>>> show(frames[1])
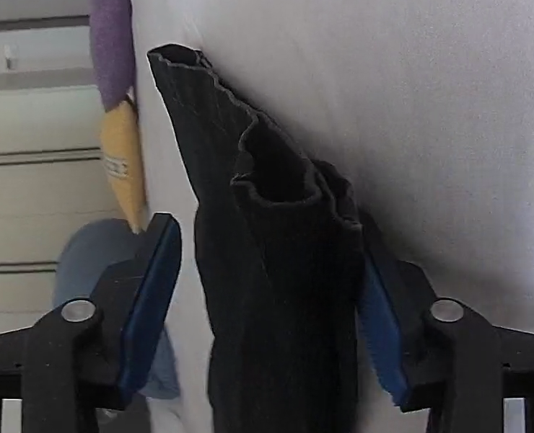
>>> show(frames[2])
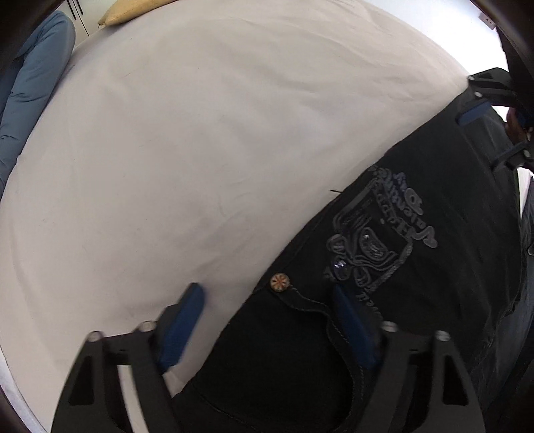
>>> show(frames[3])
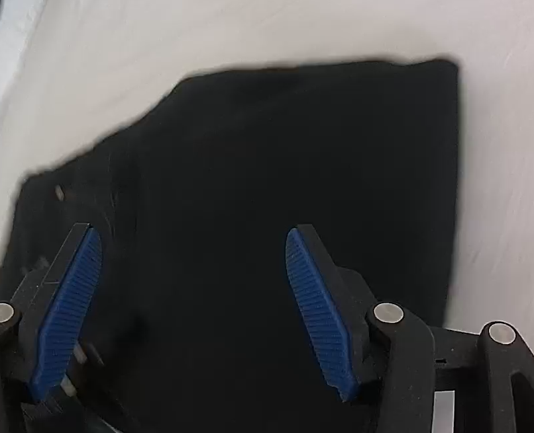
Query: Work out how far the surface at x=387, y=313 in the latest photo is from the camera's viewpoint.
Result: Close to 0.086 metres.
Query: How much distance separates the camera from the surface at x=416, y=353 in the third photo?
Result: Around 0.074 metres.
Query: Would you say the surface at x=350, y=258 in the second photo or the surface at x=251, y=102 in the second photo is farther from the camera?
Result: My answer is the surface at x=251, y=102 in the second photo.
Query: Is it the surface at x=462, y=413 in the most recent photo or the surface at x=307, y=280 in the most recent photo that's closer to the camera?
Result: It's the surface at x=462, y=413 in the most recent photo.
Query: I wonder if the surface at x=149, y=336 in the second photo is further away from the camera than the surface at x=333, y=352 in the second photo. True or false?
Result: False
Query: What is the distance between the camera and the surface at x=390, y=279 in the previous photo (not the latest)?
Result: About 0.108 metres from the camera.
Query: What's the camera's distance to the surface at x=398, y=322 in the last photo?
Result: I'd estimate 0.083 metres.
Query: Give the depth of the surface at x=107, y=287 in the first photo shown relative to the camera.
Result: 0.089 metres or so.
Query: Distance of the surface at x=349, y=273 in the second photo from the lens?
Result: The depth is 0.115 metres.
